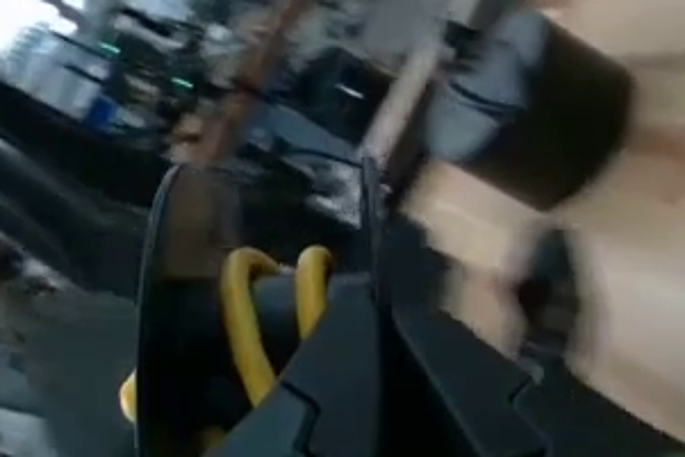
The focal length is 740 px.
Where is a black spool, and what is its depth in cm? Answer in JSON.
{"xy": [526, 112], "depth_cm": 40.7}
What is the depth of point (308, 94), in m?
2.583
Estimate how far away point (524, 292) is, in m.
0.282
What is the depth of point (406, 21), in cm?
379.2
